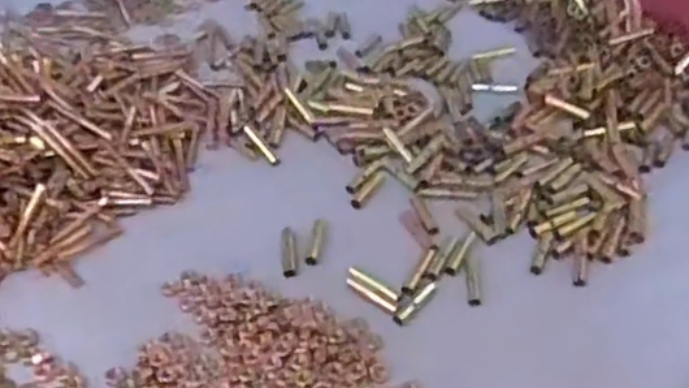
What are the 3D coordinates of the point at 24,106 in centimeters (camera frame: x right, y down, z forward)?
(-26.2, -7.1, 65.1)

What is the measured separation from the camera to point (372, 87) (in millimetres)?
763

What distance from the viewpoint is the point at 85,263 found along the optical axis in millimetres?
596

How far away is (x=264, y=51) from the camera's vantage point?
83.5cm

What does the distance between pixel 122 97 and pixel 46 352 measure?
0.888ft

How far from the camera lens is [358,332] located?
53.7 cm

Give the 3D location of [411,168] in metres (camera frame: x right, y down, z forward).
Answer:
(0.056, -0.021, 0.681)

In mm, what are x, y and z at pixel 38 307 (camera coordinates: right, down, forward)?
(-218, 81, 558)

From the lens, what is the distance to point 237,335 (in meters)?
0.54

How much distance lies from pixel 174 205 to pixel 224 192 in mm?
42

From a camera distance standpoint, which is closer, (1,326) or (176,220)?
(1,326)

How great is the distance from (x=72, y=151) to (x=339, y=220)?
0.734 feet

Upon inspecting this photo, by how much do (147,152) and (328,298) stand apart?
20.9 cm

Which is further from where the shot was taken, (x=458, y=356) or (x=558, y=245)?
(x=558, y=245)

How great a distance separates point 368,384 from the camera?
0.51m

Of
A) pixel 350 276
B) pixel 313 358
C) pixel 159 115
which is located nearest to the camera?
pixel 313 358

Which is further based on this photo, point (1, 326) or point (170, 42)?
point (170, 42)

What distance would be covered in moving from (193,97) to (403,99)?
19.6 centimetres

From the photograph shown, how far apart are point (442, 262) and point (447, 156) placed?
0.408 ft

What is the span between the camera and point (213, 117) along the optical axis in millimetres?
729

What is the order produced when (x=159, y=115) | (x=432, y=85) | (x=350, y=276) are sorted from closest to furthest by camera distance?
1. (x=350, y=276)
2. (x=159, y=115)
3. (x=432, y=85)

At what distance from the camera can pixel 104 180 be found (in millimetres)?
642

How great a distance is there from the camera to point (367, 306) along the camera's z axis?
56.0cm
